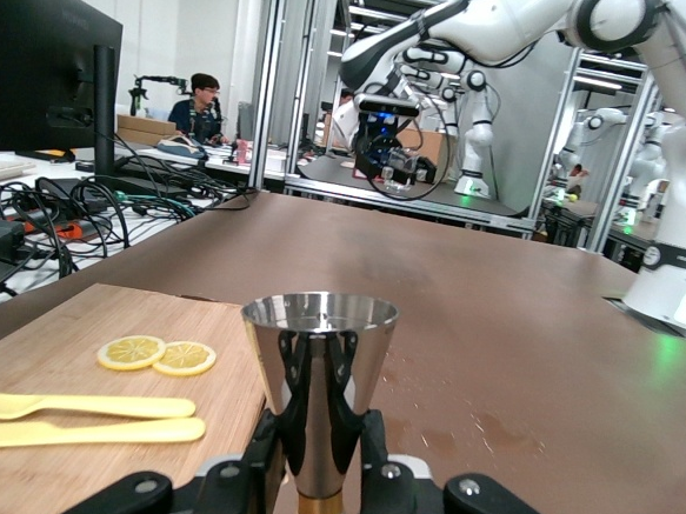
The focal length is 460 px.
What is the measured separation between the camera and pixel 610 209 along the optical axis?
1.525m

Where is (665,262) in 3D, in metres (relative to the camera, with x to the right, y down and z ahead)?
(0.613, 0.011, 0.849)

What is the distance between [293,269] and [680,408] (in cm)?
58.0

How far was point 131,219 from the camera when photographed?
96.5 centimetres

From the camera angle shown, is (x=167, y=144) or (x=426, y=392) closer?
(x=426, y=392)

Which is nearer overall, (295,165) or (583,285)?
(583,285)

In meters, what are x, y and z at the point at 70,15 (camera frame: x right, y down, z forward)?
(-0.572, -0.506, 0.964)

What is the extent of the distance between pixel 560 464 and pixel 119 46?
1.333 meters

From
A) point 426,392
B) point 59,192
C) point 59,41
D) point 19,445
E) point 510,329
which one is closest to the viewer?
point 19,445

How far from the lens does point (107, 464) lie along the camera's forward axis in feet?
0.953

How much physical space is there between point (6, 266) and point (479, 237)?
1.223m

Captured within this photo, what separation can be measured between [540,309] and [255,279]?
51.0 centimetres

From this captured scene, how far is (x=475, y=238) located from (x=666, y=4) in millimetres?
800

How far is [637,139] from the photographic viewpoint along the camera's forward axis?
1.468 meters

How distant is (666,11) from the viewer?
2.235 feet

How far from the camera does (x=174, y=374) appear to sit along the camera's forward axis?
39.5 cm

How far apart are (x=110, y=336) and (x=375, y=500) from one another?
414 mm

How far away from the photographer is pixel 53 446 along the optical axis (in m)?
0.297

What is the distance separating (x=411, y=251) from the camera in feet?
3.591

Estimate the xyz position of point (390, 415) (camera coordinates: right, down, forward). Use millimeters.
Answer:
(44, 149, 422)

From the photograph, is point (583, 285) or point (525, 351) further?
point (583, 285)

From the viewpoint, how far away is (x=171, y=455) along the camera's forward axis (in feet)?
1.002

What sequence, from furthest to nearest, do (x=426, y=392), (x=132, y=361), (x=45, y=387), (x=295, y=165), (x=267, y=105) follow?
(x=295, y=165)
(x=267, y=105)
(x=426, y=392)
(x=132, y=361)
(x=45, y=387)
